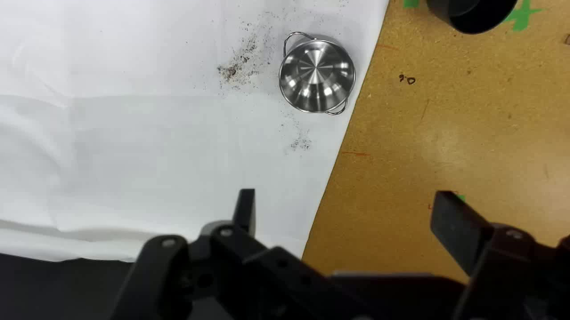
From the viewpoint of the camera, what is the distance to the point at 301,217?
2.514ft

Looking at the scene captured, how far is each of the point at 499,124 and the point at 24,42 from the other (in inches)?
33.71

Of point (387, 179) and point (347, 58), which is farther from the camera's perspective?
point (387, 179)

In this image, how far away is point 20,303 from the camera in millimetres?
731

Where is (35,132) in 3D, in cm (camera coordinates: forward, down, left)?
(66.5, -5.9, 50.8)

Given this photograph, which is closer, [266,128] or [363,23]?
[363,23]

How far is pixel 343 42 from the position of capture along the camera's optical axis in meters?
0.54

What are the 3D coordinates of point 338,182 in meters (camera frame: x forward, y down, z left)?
(0.706, 0.046, -0.115)

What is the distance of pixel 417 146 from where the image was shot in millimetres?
644

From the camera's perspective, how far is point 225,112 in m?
0.62

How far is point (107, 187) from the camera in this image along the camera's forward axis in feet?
2.42

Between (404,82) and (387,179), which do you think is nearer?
(404,82)

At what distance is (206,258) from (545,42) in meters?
0.64

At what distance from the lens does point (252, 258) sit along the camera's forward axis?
0.311 ft

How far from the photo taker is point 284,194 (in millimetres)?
728

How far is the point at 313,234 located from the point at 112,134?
0.50 m

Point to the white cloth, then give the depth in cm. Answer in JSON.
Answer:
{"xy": [155, 147], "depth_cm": 67.4}

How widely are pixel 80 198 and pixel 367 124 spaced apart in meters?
0.67
